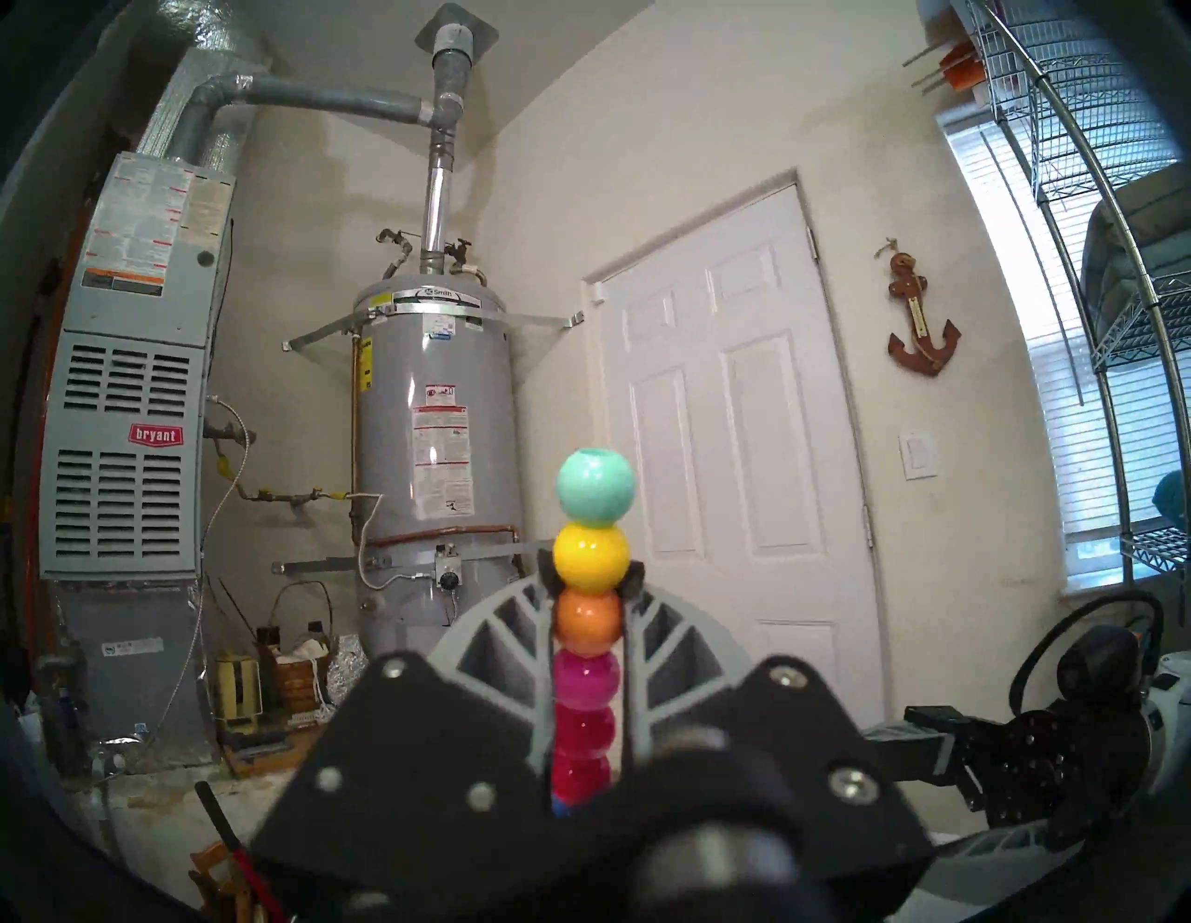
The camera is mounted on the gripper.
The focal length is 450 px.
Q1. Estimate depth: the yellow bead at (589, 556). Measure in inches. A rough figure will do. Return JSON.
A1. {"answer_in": 4}

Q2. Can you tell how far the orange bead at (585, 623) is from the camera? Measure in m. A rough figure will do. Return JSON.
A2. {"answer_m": 0.10}

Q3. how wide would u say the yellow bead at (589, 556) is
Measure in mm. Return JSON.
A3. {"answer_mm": 16}

